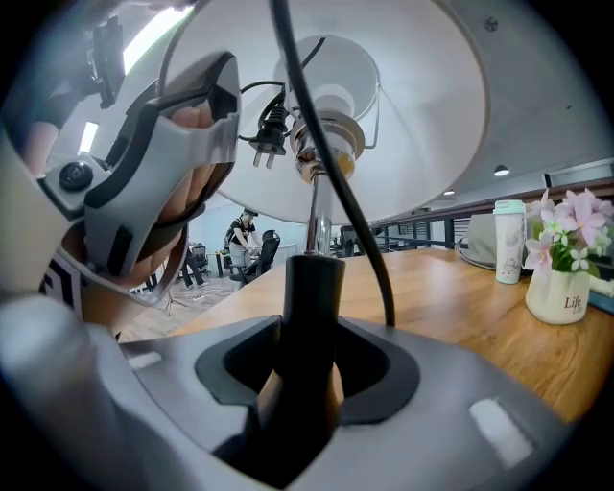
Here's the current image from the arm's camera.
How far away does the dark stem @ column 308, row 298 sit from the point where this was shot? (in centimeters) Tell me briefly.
I'd say 8.7 centimetres.
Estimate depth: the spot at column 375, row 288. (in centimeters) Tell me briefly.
It's roughly 36.8 centimetres from the lens.
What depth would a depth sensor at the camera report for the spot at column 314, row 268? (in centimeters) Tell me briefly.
The spot at column 314, row 268 sits about 8.9 centimetres away.
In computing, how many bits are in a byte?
Eight bits
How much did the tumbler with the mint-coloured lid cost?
The photo can't show what the tumbler cost.
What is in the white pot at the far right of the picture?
Flowers
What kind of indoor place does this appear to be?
Office
